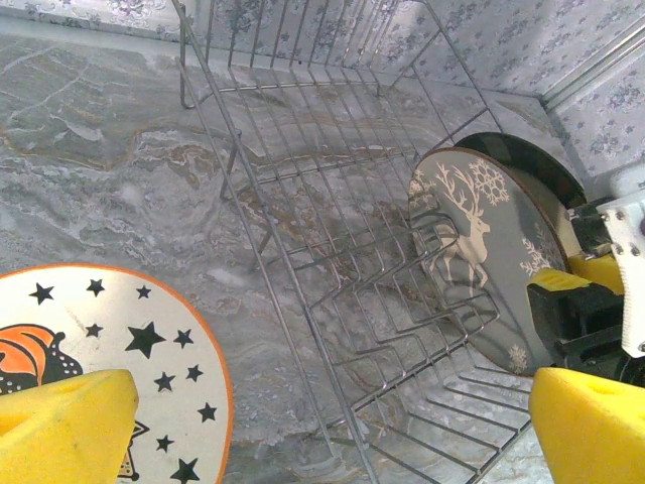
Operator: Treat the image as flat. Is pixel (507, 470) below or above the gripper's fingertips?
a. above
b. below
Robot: b
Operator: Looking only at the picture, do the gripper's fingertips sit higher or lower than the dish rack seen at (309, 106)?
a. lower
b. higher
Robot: a
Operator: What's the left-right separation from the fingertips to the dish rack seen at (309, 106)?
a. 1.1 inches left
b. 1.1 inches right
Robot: a
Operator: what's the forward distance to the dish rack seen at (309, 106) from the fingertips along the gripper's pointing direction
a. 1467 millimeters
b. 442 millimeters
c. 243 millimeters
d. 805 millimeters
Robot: b
